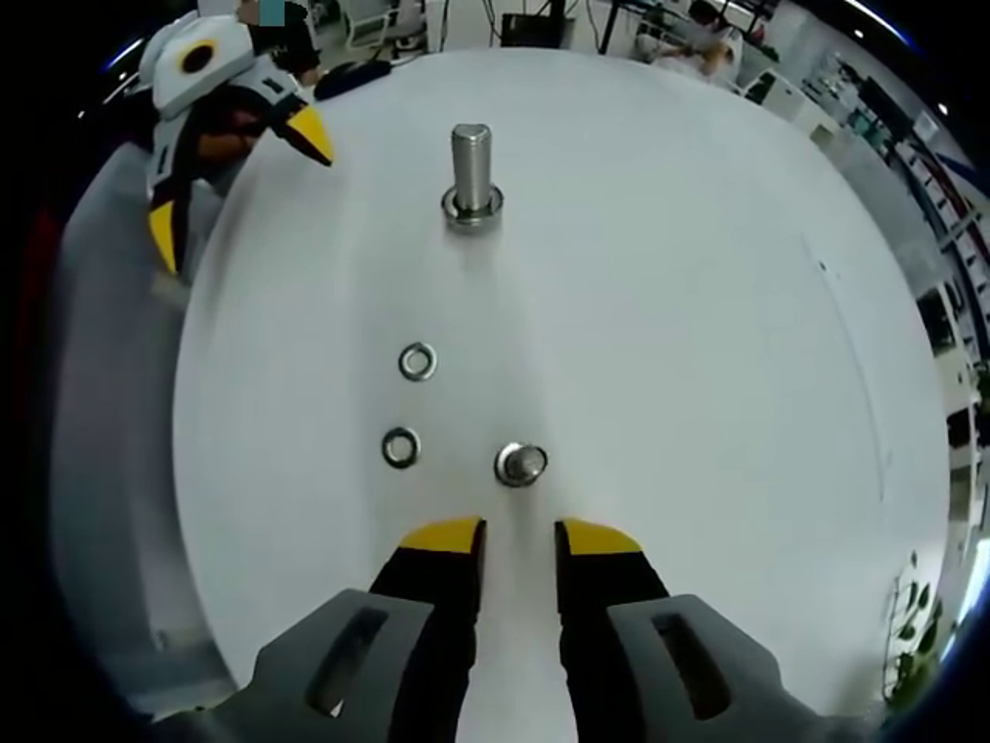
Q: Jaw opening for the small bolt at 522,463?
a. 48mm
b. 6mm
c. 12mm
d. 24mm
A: d
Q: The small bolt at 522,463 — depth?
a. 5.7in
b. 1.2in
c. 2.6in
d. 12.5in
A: a
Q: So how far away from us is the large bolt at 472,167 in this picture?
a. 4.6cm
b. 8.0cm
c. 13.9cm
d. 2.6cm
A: c
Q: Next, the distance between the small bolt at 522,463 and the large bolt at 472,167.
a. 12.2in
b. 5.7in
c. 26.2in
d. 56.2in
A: b
